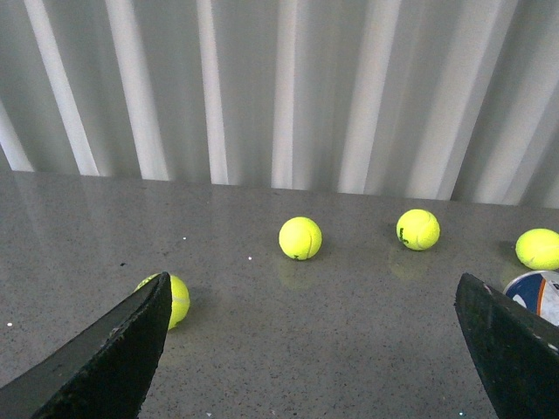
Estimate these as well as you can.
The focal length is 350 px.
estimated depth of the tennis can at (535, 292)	367 millimetres.
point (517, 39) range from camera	605 millimetres.
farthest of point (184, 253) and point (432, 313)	Point (184, 253).
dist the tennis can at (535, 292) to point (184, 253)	466 millimetres.
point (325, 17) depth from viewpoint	599 millimetres.
